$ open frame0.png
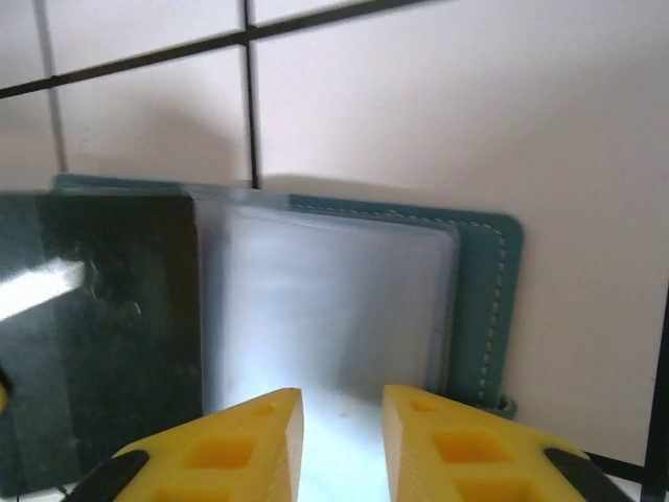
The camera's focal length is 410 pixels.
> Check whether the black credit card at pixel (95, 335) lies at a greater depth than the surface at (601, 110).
yes
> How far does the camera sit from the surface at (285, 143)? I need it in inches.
~4.4 inches
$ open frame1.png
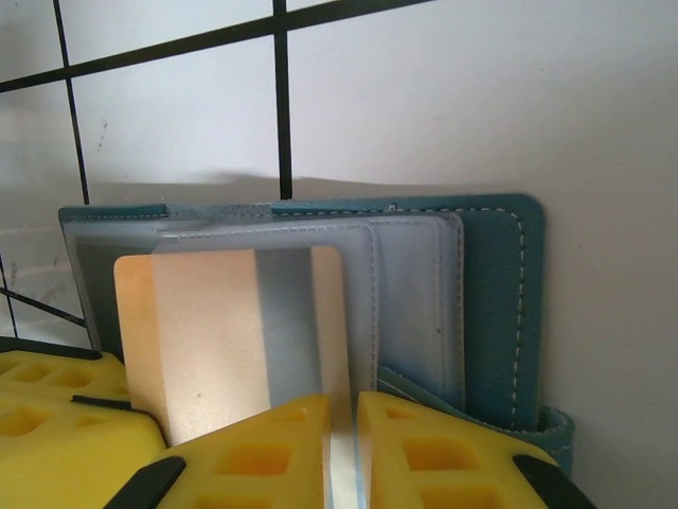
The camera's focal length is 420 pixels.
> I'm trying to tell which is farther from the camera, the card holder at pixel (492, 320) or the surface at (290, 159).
the surface at (290, 159)
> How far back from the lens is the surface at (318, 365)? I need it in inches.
~3.6 inches
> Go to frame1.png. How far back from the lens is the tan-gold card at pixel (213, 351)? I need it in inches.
~3.8 inches
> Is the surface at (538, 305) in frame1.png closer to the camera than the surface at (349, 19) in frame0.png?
yes
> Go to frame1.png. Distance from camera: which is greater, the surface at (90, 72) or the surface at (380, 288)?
the surface at (90, 72)
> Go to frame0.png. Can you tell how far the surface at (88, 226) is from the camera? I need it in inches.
~3.8 inches
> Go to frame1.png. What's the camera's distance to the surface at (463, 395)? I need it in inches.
~3.2 inches
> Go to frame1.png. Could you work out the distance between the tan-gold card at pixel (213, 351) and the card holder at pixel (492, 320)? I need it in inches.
~2.4 inches
